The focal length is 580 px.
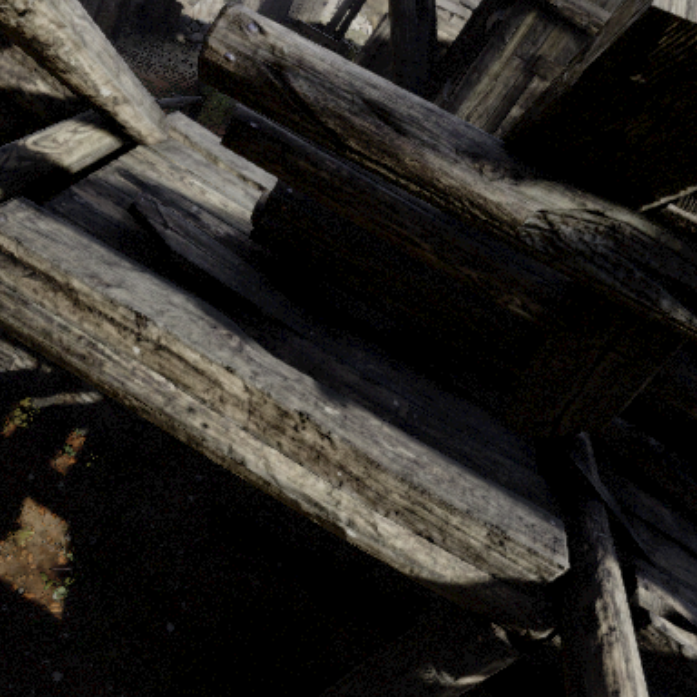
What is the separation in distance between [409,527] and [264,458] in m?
1.05

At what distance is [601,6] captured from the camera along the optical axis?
659cm

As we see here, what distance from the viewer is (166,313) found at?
3.63 metres

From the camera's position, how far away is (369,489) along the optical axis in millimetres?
3939

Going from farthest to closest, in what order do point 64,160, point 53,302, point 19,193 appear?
point 64,160, point 19,193, point 53,302

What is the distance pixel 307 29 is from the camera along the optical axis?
14.1m

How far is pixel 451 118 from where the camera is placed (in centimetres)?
146

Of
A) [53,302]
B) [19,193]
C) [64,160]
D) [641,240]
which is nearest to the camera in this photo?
[641,240]

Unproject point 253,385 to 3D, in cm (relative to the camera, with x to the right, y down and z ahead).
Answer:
(-61, 22, 365)

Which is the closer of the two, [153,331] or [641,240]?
[641,240]

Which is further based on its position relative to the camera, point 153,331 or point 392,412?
point 392,412

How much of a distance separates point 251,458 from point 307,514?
59 cm

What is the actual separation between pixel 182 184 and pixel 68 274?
181 centimetres

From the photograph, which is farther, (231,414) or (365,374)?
(365,374)

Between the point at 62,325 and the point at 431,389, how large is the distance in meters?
2.78

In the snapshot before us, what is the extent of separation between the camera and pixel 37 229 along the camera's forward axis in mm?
3522

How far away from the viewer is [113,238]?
4.01 metres

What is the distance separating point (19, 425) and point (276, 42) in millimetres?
8531

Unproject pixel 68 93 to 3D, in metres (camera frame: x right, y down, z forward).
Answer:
(-2.87, -2.58, 5.36)

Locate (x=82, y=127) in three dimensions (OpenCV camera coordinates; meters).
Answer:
(-2.23, -1.83, 4.45)

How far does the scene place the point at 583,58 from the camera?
42.0 inches

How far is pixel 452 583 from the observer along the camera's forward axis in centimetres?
426

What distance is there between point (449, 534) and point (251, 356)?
1712mm
